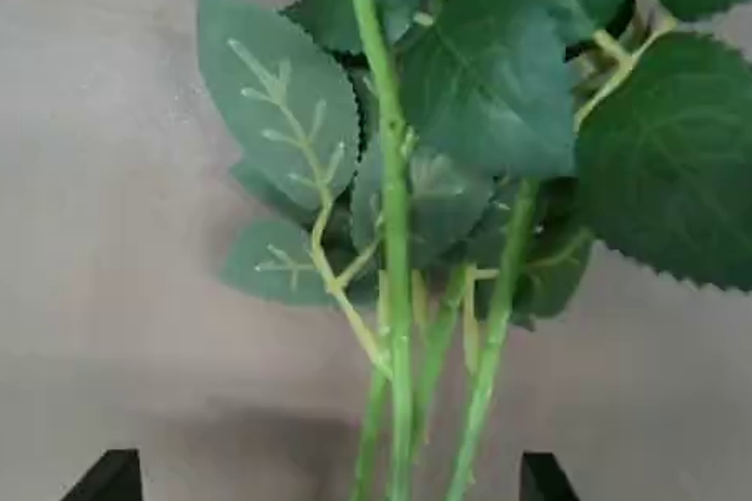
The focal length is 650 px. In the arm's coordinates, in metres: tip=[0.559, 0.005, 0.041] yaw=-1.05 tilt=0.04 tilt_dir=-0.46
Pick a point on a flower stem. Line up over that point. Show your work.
Flower stem: at (519, 227)
Spot straight below the gripper: (339, 403)
Error right in the picture: about 0.040 m
Error up in the picture: about 0.057 m
Picture right, in the arm's axes = (cos(yaw), sin(yaw)) = (cos(-1.05), sin(-1.05)) = (0.498, -0.867)
Picture up, in the arm's axes = (-sin(yaw), cos(yaw)) = (0.867, 0.498)
Move = error right * picture right + error up * picture up = 0.040 * (0.498, -0.867) + 0.057 * (0.867, 0.498) = (0.069, -0.006) m
Target = tip + move = (0.559, 0.005) + (0.069, -0.006) = (0.628, -0.001) m
Length of the move = sqrt(0.069^2 + (-0.006)^2) = 0.069 m
Lined up already (within 0.02 m)? 0.069 >= 0.02, so no
